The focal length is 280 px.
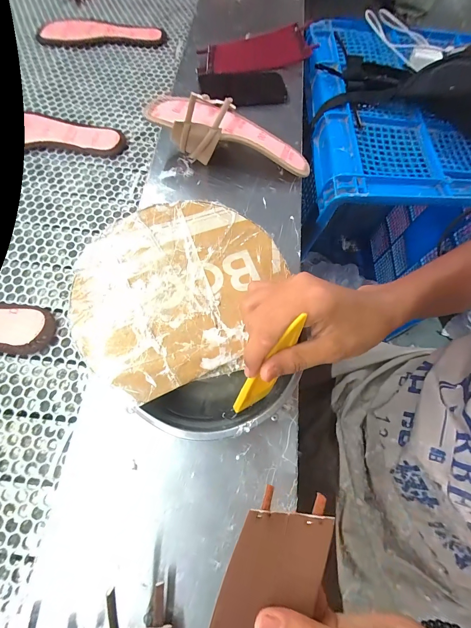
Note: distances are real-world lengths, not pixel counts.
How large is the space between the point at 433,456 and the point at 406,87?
63.5 centimetres

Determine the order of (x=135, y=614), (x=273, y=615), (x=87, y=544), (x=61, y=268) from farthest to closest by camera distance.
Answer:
(x=61, y=268)
(x=87, y=544)
(x=135, y=614)
(x=273, y=615)

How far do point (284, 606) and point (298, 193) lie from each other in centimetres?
46.3

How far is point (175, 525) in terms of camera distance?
28.1 centimetres

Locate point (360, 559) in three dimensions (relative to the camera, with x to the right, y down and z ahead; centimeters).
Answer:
(17.1, 33.5, 38.7)

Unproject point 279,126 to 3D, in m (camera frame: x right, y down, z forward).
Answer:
(0.079, -0.335, 0.506)

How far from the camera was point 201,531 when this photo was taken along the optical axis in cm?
27.9

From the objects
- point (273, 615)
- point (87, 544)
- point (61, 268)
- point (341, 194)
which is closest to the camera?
point (273, 615)

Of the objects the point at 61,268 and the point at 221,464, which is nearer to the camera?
the point at 221,464

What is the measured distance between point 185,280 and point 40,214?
11.69 inches

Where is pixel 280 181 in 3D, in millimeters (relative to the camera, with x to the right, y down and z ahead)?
(72, -211, 452)

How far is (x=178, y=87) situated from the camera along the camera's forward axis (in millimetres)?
542

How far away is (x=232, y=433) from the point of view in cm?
26.1

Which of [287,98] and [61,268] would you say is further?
[287,98]

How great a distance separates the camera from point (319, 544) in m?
0.196

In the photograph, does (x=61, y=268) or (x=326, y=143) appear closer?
(x=61, y=268)

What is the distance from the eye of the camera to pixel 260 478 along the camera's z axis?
300mm

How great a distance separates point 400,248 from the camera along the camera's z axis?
1.063 metres

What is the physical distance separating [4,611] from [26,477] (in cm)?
11.1

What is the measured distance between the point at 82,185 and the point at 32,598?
1.691ft

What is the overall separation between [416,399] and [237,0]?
878mm

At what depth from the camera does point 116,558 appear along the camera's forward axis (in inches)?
10.73

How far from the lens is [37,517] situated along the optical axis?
29.8 centimetres
